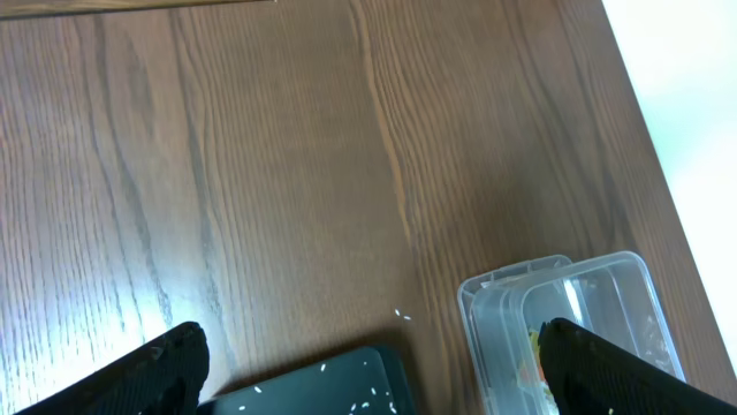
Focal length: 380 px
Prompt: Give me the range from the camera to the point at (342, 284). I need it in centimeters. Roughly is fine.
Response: ~37 cm.

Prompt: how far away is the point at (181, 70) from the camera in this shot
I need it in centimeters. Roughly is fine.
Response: ~38 cm.

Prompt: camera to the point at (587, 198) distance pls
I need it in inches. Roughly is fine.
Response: ~17 in.

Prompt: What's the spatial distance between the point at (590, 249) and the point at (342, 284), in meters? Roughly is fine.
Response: ~0.29 m.

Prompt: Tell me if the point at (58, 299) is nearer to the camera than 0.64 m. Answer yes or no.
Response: Yes.

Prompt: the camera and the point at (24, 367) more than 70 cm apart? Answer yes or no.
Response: No.

